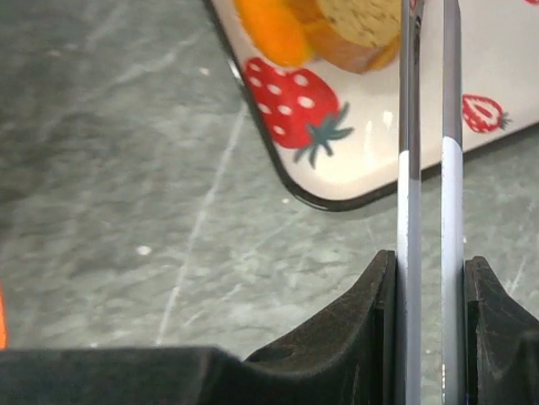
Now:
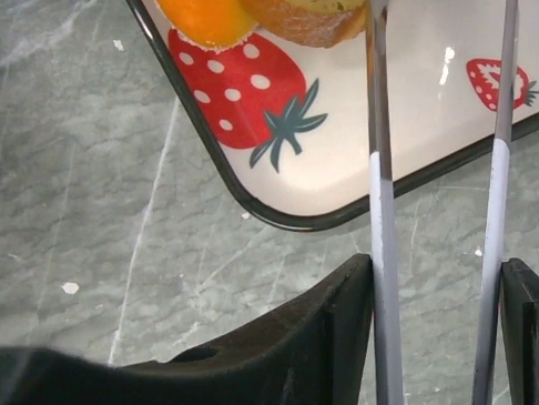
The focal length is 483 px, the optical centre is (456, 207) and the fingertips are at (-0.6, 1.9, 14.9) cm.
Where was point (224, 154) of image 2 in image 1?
[277, 150]
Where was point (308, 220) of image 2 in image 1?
[335, 203]
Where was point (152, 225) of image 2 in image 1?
[213, 205]
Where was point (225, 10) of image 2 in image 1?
[296, 40]
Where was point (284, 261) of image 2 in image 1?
[312, 238]
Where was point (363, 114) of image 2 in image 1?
[382, 129]
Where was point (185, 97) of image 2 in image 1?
[253, 107]
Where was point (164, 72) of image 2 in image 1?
[239, 89]
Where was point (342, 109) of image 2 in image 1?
[365, 125]
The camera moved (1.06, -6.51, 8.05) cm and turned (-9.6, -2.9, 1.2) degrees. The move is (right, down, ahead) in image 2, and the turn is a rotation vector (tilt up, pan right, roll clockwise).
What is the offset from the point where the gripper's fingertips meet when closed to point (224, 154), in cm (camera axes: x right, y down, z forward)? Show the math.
Match in image 1: (277, 150)
Lens distortion: small
With the camera's turn undone = (277, 150) rotated by (9.6, 2.9, -1.2) degrees = (297, 71)
Disparity in y = 71 - 154 = -83 px
Pixels from centre = 71 - 207 = -136 px
Depth = (focal length * move down - pixels from centre * move ahead) / disparity = (483 * (-6.51) - (-136) * 8.05) / (-83) = (-3144.33 - (-1094.8)) / (-83) = -2049.53 / (-83) = 24.7 cm
Right of the camera = (x - centre x) * depth / focal length = (224 - 456) * 24.7 / 483 = -11.9 cm
Down from the camera = (y - centre y) * depth / focal length = (154 - 207) * 24.7 / 483 = -2.7 cm
From the fingertips = (right, down, depth) - fingertips = (-11.9, -2.7, 24.7) - (-0.6, 1.9, 14.9) = (-11.3, -4.6, 9.8) cm
Between the fingers? no
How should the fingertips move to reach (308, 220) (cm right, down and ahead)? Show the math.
Match in image 1: (335, 203)
Lens distortion: small
With the camera's turn undone = (335, 203) rotated by (9.6, 2.9, -1.2) degrees = (358, 124)
Disparity in y = 124 - 220 = -96 px
Pixels from centre = 124 - 207 = -83 px
Depth = (focal length * move down - pixels from centre * move ahead) / disparity = (483 * (-6.51) - (-83) * 8.05) / (-96) = (-3144.33 - (-668.15)) / (-96) = -2476.18 / (-96) = 25.8 cm
Right of the camera = (x - centre x) * depth / focal length = (308 - 456) * 25.8 / 483 = -7.9 cm
Down from the camera = (y - centre y) * depth / focal length = (220 - 207) * 25.8 / 483 = 0.7 cm
From the fingertips = (right, down, depth) - fingertips = (-7.9, 0.7, 25.8) - (-0.6, 1.9, 14.9) = (-7.3, -1.2, 10.9) cm
Between the fingers? no
